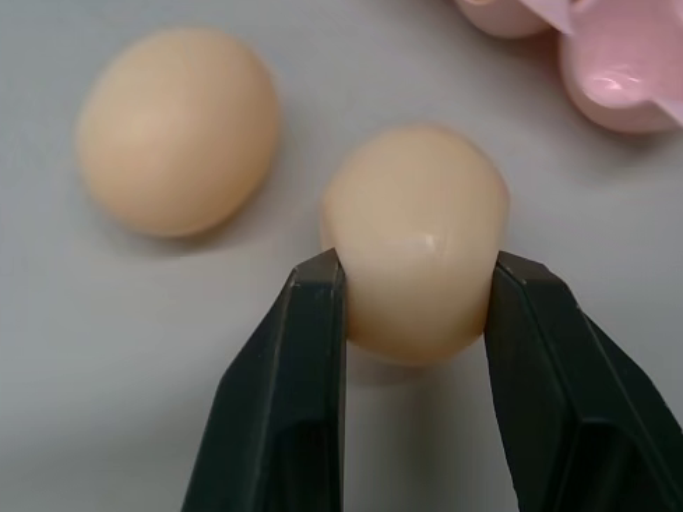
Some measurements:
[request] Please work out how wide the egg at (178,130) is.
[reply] 1.4 in
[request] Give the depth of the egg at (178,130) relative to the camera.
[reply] 3.9 in
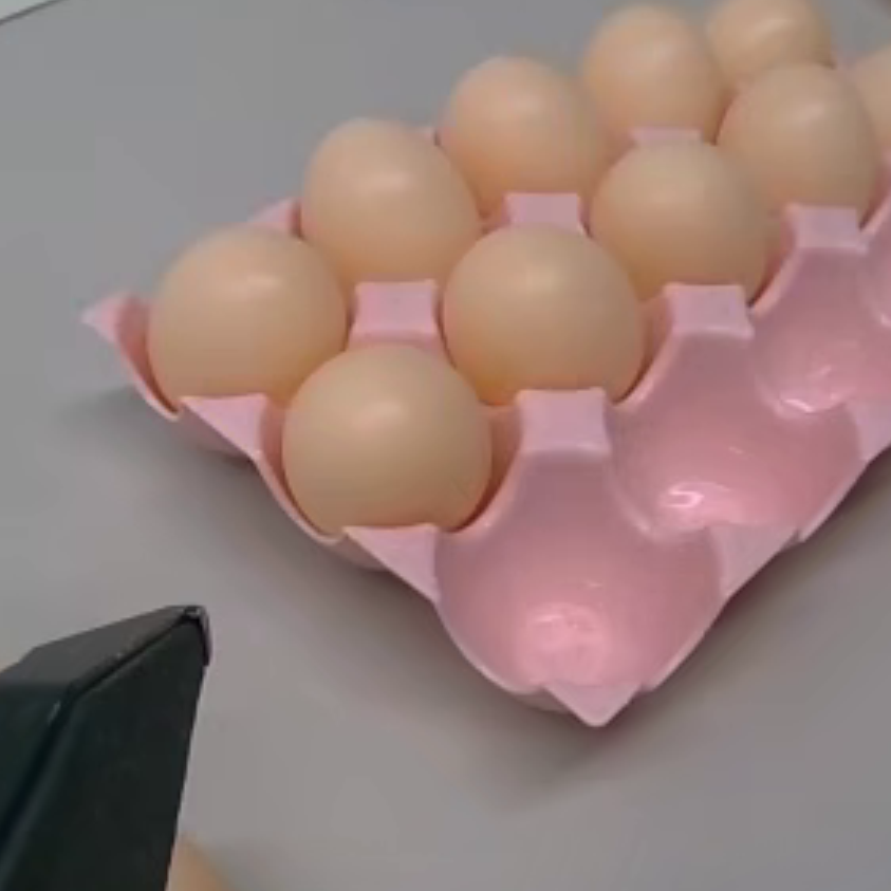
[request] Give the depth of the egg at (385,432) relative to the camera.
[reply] 8.4 in
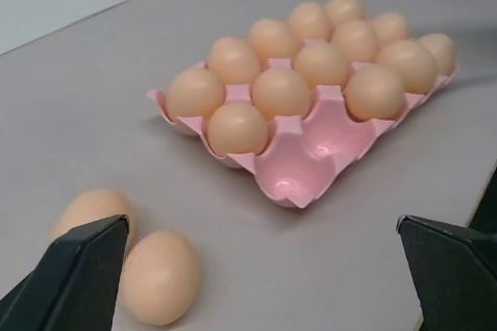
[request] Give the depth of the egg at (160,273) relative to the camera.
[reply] 7.3 in
